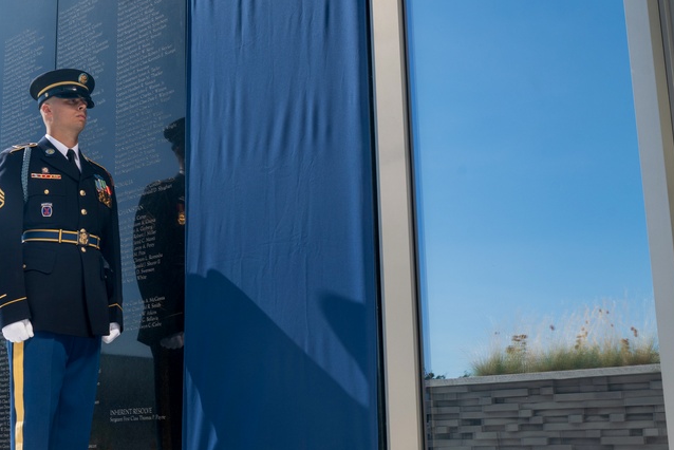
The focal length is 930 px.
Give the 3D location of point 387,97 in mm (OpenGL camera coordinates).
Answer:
(177, 451, -3316)

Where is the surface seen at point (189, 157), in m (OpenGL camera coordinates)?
(-0.62, 0.28, -3.87)

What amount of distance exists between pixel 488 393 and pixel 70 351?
1529mm

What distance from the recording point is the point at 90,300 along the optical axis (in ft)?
11.0

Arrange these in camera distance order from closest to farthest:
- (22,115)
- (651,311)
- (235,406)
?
(651,311)
(235,406)
(22,115)

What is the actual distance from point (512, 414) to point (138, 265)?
188cm

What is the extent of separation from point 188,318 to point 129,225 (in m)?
0.68

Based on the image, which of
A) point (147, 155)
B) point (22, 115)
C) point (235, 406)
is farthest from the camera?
point (22, 115)

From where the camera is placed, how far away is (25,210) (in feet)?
11.1

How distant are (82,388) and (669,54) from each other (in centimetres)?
228

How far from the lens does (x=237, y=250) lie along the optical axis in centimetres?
357

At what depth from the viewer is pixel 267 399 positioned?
10.9ft

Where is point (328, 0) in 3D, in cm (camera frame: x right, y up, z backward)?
(-4, 85, -353)

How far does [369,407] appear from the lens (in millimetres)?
3054

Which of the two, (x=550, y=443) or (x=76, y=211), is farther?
(x=76, y=211)

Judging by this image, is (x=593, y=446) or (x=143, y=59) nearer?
(x=593, y=446)

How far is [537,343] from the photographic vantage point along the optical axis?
2.89 meters

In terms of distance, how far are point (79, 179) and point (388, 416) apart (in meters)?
1.49

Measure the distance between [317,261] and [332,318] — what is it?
0.73 ft

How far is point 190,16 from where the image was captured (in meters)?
4.05

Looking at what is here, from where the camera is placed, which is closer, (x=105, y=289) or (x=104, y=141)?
(x=105, y=289)

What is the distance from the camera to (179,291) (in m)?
3.78

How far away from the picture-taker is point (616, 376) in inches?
106
